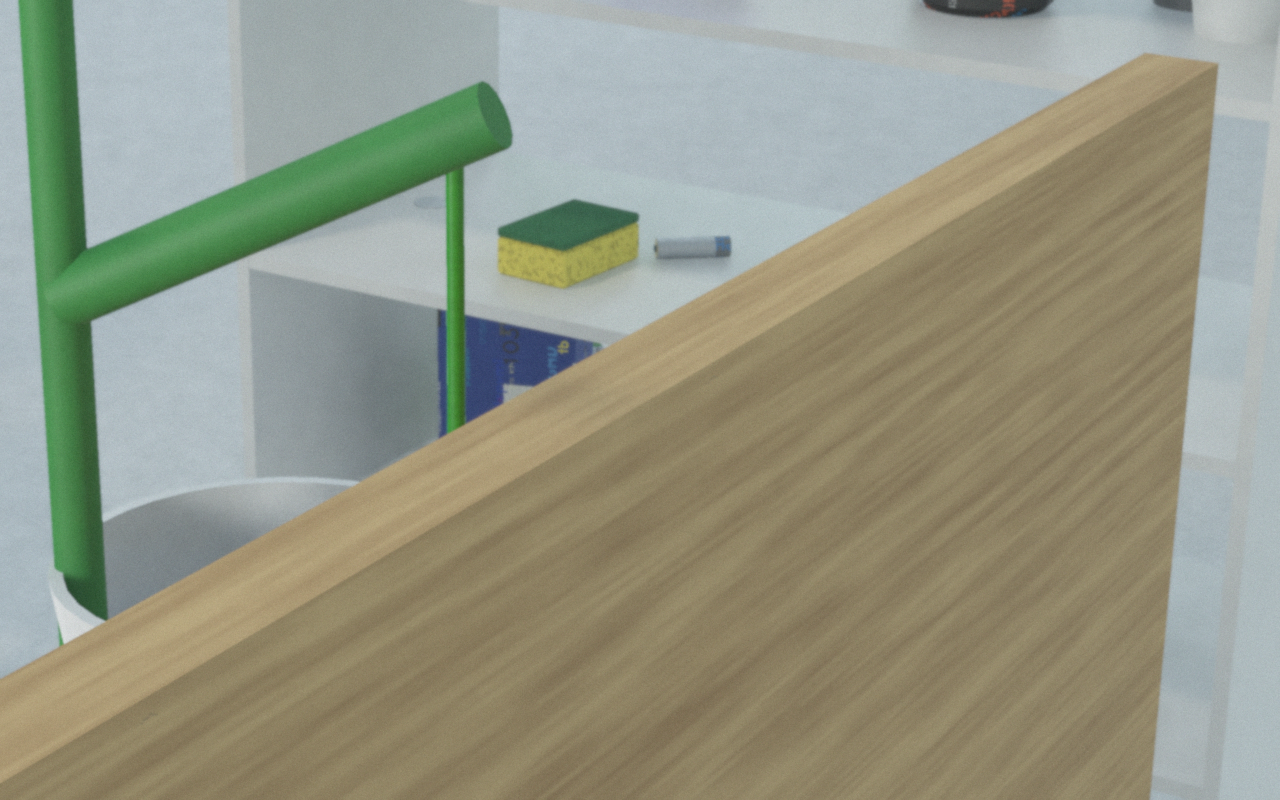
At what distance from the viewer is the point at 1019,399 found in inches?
24.92

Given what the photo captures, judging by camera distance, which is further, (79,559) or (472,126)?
(79,559)

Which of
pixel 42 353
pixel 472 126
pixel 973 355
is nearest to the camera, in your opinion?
pixel 472 126

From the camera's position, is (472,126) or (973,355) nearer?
(472,126)

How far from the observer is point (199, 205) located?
0.541 metres

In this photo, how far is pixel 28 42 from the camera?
0.534 m

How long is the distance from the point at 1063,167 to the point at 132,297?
0.706 ft

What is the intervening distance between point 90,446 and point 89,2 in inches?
191.98

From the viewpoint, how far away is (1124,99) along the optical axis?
67.5cm

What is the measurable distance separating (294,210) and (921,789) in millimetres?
204

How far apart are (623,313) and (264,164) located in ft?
0.908

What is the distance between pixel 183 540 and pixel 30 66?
4.99 inches

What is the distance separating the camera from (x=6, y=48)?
4.933 meters

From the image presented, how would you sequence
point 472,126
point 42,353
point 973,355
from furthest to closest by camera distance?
point 973,355, point 42,353, point 472,126

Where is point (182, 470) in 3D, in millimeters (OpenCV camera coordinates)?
(-514, 79, 3099)

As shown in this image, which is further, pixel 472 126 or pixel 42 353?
pixel 42 353

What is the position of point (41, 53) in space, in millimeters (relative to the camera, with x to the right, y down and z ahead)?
(-116, -67, 534)

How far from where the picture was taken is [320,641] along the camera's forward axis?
1.319ft

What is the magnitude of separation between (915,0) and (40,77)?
1177 millimetres

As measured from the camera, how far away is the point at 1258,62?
1.531 metres

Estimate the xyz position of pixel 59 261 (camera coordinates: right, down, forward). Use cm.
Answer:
(-11.5, -2.8, 54.9)

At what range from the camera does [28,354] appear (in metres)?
3.445

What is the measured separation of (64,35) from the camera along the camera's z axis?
1.754 feet
